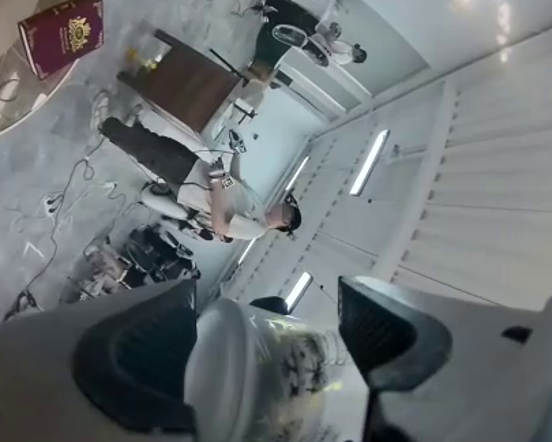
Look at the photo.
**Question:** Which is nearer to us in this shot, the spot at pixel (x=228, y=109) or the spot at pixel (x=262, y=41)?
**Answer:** the spot at pixel (x=228, y=109)

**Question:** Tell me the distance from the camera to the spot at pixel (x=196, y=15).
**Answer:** 1.12 m

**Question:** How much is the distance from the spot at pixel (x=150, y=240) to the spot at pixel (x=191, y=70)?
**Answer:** 4.03 m

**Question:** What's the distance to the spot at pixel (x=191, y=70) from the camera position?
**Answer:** 1.06 m

